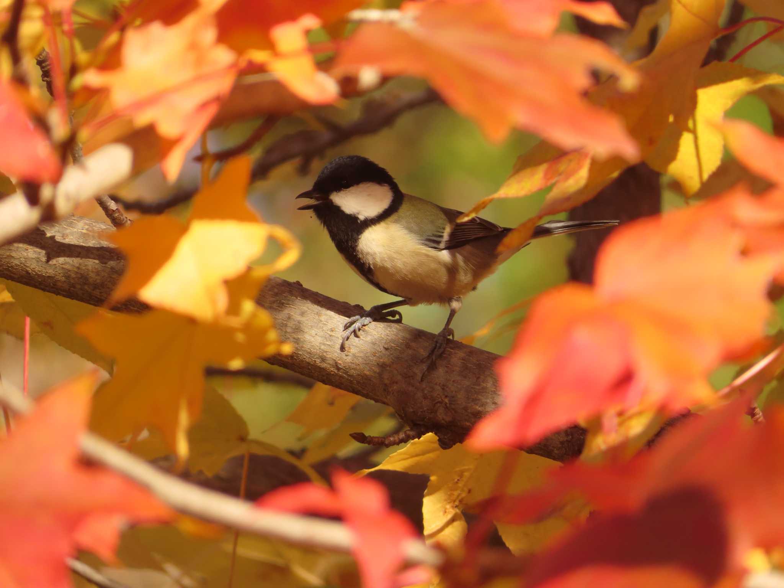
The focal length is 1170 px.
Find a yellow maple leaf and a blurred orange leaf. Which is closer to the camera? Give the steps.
Yellow maple leaf: pixel (474, 488), depth ≈ 52.9 cm
Blurred orange leaf: pixel (168, 367), depth ≈ 42.4 cm
Compare the depths: 42.4 < 52.9
Answer: blurred orange leaf
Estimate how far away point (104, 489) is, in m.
0.36
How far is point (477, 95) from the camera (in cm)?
37.7
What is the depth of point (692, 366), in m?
0.37
